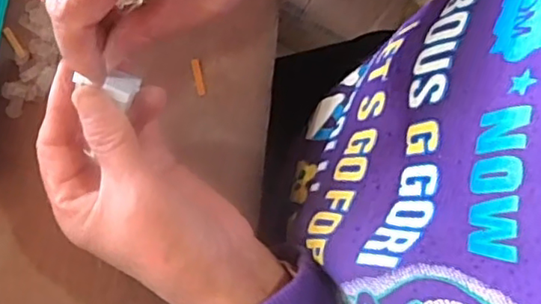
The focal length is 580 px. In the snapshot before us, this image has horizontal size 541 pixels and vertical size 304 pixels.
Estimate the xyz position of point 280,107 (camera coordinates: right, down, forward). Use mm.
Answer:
(6, -44, 600)

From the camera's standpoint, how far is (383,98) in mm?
298

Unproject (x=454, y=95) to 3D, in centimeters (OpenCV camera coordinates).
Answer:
(6.9, -2.2, 25.4)

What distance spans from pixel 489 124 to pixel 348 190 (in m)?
0.076

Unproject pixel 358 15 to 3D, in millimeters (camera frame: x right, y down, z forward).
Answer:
(128, -214, 978)

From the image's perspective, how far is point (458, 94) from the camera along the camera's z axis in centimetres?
25.3

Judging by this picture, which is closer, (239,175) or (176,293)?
(176,293)

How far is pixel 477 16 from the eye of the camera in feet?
0.854

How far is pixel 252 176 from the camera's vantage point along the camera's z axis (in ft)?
1.065

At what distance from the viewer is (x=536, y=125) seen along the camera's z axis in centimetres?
21.8

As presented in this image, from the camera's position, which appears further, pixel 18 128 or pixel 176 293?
pixel 18 128

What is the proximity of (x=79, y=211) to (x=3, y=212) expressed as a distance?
6.5cm

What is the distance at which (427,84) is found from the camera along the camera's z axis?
0.874ft

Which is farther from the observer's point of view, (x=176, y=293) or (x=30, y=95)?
(x=30, y=95)

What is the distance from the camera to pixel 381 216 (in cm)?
27.0

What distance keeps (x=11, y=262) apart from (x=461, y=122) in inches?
8.69

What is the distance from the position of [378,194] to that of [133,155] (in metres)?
0.110

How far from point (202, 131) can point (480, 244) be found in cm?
15.4

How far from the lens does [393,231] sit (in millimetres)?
258

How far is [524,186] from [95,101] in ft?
0.524

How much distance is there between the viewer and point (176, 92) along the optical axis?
0.328 m
